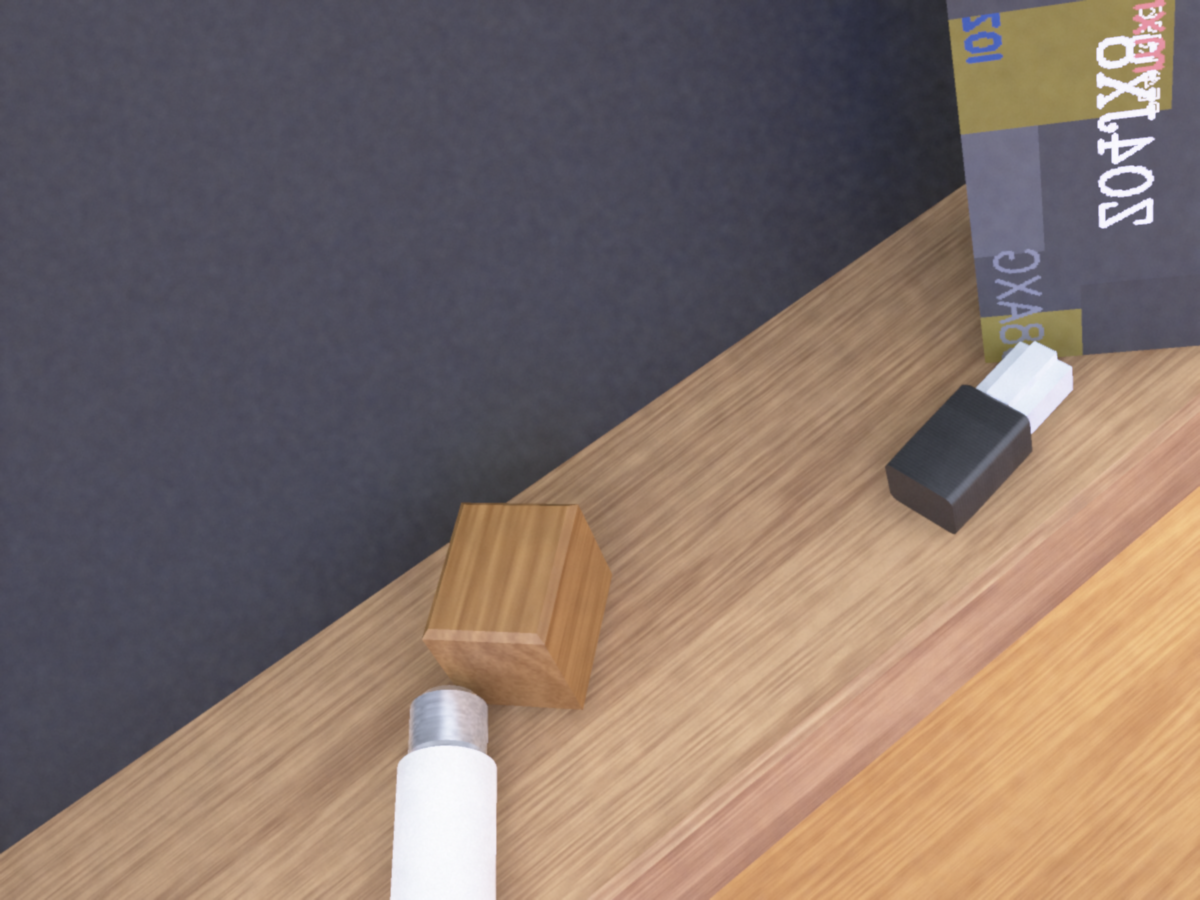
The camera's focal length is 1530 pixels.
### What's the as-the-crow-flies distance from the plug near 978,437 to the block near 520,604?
It comes to 3.5 inches.

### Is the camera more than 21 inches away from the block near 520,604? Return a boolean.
False

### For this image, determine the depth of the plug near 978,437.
I'd estimate 11.0 inches.

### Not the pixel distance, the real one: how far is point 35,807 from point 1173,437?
Around 8.9 inches.

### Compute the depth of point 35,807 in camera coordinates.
Depth: 11.5 inches.

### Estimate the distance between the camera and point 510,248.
The depth is 10.7 inches.

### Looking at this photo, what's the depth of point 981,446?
10.9 inches, roughly.

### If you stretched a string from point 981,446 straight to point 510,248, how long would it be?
Approximately 3.6 inches.

